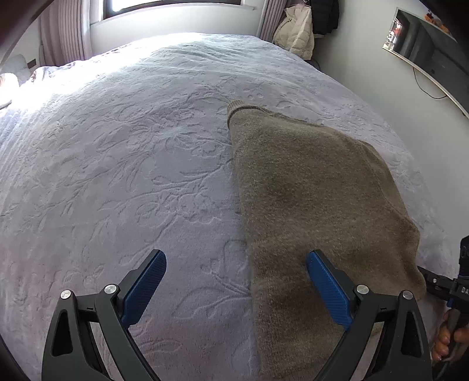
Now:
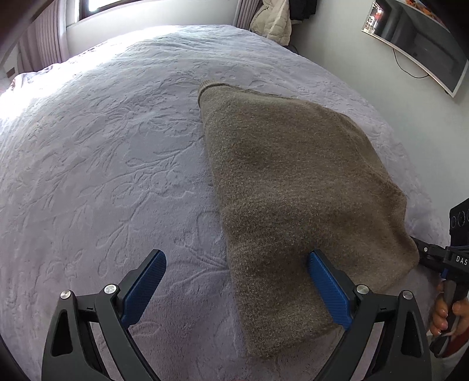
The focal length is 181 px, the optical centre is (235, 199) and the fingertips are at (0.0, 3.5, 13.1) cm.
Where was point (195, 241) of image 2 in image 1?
[221, 269]
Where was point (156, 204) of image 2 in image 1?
[184, 228]
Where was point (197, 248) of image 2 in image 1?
[222, 275]
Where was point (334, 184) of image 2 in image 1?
[355, 222]
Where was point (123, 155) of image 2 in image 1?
[149, 172]
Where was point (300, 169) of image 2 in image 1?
[326, 207]
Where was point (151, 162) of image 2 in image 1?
[178, 183]
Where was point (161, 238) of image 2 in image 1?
[187, 263]
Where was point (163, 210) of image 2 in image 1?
[190, 235]
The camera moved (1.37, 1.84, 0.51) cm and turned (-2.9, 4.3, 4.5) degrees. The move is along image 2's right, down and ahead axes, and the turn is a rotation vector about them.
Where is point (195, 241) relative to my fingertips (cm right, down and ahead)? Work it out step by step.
Match in image 1: (221, 269)
Lens distortion: too large to triangulate
Depth by eye ~ 13.9 cm
Right of the camera ~ -3.2 cm
Down from the camera ~ 3.4 cm
Offset = (right, down, depth) - fingertips = (-3.2, 3.4, 13.9) - (0.0, 3.5, 13.1) = (-3.2, -0.1, 0.8) cm
Would the fingertips close on that exact spot? maybe
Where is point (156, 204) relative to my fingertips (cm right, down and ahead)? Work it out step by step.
Match in image 1: (184, 228)
Lens distortion: small
Corrected for the turn = (184, 228) rotated by (2.9, -4.3, -4.5) degrees = (172, 224)
Disparity in y = 224 - 204 = 20 px
Pixels from centre = 224 - 199 = 25 px
Depth = (focal length * move down - pixels from centre * move ahead) / disparity = (181 * 1.84 - 25 * 0.51) / 20 = (333.04 - 12.75) / 20 = 320.29 / 20 = 16.0 cm
Right of the camera ~ -7.5 cm
Down from the camera ~ 0.4 cm
Offset = (right, down, depth) - fingertips = (-7.5, 0.4, 16.0) - (0.0, 3.5, 13.1) = (-7.5, -3.1, 2.9) cm
Would the fingertips close on that exact spot? no
